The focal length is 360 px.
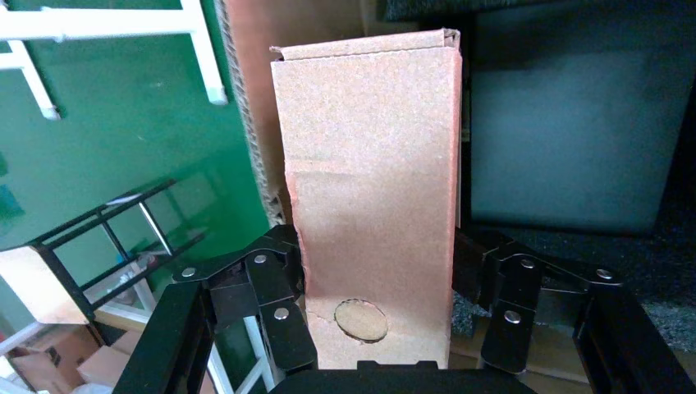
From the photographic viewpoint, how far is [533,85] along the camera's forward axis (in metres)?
0.319

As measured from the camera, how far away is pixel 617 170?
31.6 centimetres

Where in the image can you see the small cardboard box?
(369, 180)

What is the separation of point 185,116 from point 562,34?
99.6cm

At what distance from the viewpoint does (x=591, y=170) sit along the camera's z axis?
32.6cm

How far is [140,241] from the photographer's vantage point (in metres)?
1.467

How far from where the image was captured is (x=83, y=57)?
3.542 feet

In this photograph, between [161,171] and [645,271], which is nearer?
[645,271]

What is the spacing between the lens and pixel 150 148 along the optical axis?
1169 mm

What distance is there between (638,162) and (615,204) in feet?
0.139

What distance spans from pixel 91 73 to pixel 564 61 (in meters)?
1.299

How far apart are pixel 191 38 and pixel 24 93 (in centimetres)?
86.9

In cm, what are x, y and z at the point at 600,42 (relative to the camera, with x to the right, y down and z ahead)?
(20.3, -12.8, 28.5)

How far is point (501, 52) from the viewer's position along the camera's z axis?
12.48 inches

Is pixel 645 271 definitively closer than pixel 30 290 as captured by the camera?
Yes

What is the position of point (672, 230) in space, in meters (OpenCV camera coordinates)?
(0.288, 0.026, 0.315)

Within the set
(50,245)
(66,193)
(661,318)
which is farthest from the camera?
(66,193)

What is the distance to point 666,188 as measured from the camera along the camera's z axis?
0.312 meters
